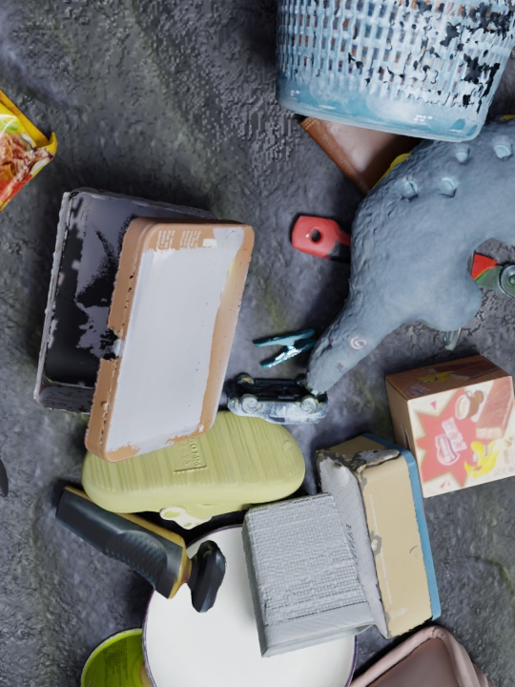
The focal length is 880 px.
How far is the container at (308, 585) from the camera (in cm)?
74.2
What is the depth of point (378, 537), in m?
0.755
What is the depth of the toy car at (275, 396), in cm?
76.9
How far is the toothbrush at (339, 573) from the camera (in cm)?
83.4
